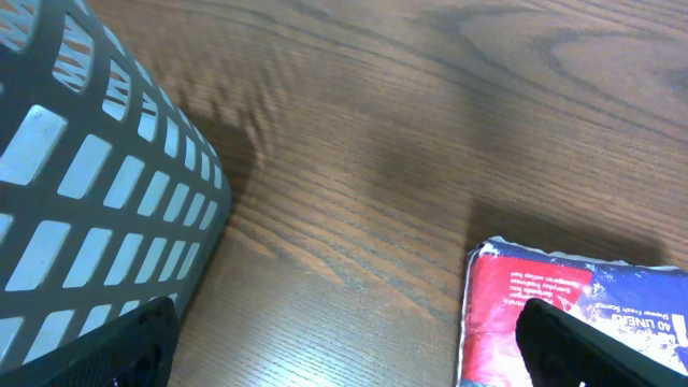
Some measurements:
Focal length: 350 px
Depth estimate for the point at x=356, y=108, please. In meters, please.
Depth: 0.313 m.
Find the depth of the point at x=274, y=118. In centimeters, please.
Close to 32.0 cm.
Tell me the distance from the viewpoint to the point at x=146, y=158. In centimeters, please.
Depth: 16.4 cm.
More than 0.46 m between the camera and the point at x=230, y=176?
No
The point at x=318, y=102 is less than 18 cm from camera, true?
No
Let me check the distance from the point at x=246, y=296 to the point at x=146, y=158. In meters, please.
Roughly 0.155 m.
